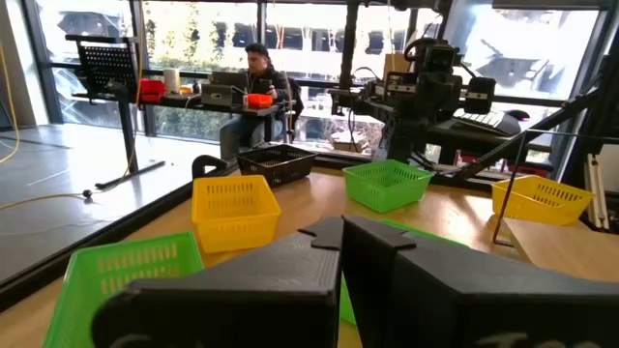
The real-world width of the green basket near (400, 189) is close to 16.6 cm.
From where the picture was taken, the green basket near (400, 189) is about 58.5 cm away.
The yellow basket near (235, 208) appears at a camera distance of 54.7 cm.
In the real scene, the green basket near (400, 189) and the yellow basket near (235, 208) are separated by 30.3 cm, point to point.
